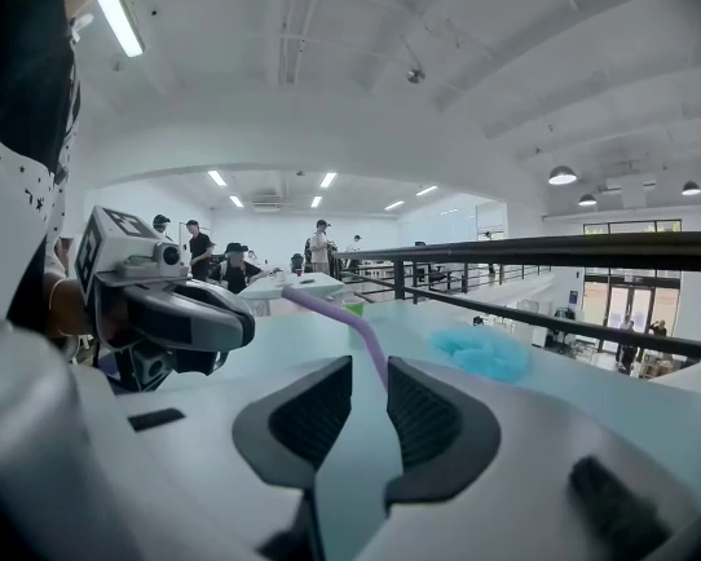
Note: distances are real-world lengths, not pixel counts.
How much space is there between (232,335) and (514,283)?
6173mm

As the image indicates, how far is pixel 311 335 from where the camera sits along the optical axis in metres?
0.634

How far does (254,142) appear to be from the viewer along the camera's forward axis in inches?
84.49

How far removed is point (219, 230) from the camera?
555.4 cm

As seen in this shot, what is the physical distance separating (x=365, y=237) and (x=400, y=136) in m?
3.199

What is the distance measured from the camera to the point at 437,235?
494.1 cm

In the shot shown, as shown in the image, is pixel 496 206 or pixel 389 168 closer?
pixel 389 168

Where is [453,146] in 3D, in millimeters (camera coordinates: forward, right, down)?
(3056, 2014, -2629)

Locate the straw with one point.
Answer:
[361, 326]

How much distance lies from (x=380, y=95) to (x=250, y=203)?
4780 mm

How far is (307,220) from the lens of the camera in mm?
6036

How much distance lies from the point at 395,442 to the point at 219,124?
11.248 feet

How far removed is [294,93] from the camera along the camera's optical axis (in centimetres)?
211.1

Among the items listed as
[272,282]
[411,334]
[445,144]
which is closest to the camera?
[411,334]

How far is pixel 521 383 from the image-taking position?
0.887ft

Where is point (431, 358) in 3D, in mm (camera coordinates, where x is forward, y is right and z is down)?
(424, 185, 186)

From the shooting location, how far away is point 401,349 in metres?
0.489

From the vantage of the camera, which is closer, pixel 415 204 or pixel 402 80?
pixel 402 80
